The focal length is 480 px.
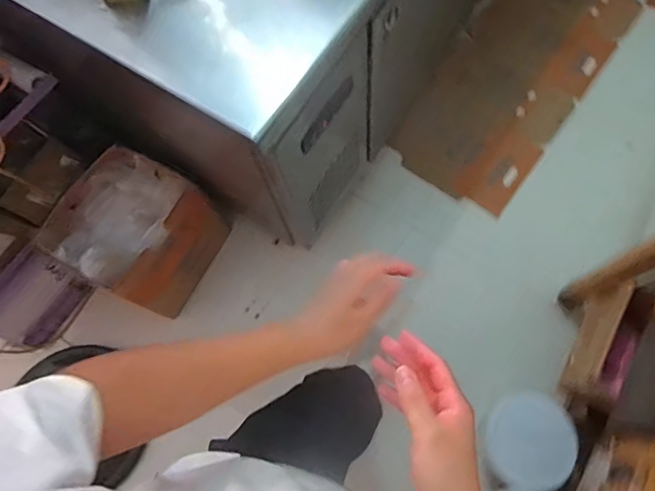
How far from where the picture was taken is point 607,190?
143.2 cm

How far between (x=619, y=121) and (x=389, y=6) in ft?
3.54

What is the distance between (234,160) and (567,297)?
103.0 centimetres

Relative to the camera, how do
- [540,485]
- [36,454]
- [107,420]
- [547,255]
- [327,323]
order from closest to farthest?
[36,454], [107,420], [327,323], [540,485], [547,255]

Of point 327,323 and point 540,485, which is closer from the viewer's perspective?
point 327,323

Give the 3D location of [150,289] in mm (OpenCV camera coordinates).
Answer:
(-418, 101, 1209)

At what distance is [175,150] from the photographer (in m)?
1.41

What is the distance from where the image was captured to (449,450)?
0.36 m

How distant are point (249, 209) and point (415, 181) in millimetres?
531

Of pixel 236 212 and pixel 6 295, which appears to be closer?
pixel 6 295

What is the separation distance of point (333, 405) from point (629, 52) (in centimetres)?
151.0

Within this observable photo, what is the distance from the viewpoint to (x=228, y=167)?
4.844 ft

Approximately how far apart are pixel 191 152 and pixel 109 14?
0.66 m

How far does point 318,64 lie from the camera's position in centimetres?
73.7

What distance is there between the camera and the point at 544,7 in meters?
1.65

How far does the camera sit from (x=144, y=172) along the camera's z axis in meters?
1.19

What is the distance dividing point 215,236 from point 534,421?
2.970 feet

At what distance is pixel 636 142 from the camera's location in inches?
58.05

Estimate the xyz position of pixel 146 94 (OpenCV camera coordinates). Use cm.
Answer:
(-46.2, -39.2, 127.2)

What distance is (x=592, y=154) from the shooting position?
1488 mm

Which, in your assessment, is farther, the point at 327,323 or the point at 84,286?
the point at 84,286

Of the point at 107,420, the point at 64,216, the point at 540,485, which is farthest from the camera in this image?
the point at 64,216

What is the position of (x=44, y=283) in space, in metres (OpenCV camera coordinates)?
(-0.708, 0.091, 1.300)
